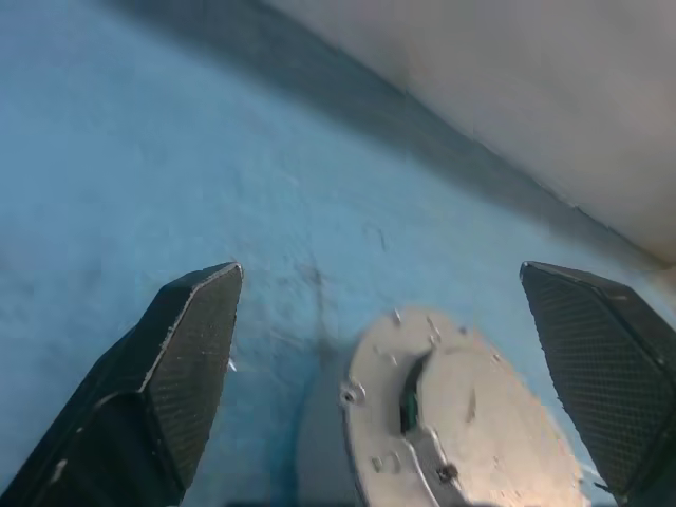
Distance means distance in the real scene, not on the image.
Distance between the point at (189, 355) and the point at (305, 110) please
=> Straight line: 249 mm.
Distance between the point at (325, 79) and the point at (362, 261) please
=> Straight line: 186 mm.
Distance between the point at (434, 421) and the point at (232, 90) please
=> Straight line: 219 mm.
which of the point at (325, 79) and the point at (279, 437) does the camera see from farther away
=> The point at (325, 79) lies farther out.
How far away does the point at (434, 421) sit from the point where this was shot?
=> That's 115 mm.
